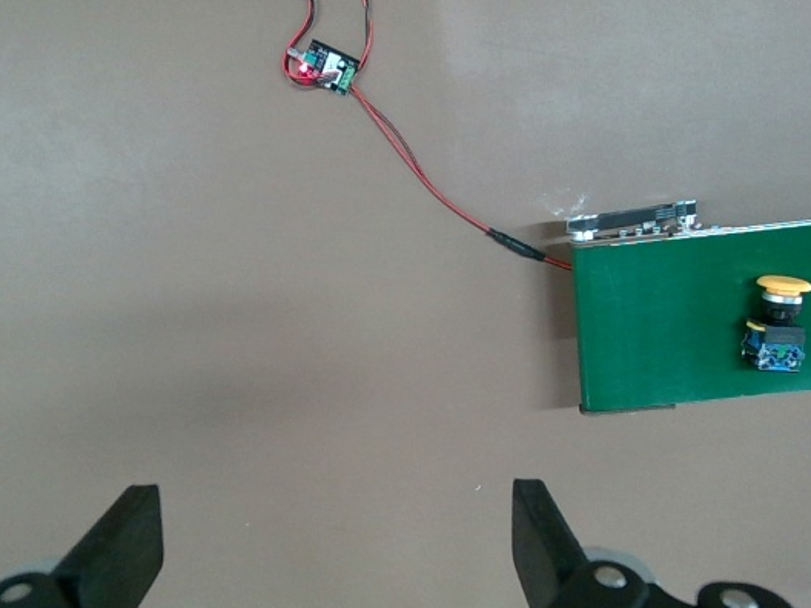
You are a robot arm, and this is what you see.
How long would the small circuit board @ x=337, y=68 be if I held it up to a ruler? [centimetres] It comes to about 5.1 cm.
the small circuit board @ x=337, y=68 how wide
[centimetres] Best guess: 3.6 cm.
